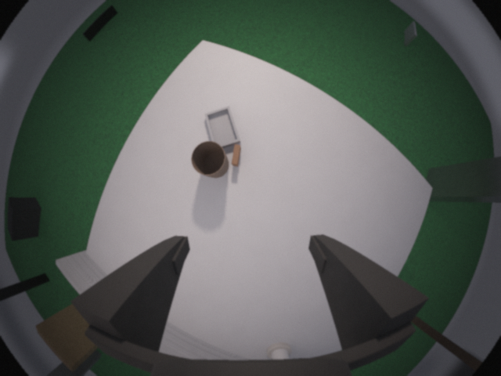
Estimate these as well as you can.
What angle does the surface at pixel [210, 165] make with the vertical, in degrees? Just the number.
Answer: 90
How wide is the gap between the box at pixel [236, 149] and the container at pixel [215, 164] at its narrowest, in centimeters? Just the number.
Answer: 0.8
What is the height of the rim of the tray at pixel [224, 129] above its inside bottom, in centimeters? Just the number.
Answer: 1.4
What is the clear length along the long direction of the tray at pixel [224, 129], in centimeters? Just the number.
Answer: 9.8
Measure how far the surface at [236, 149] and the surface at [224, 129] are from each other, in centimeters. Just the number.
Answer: 8.3
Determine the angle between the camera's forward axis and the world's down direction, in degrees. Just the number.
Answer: 2
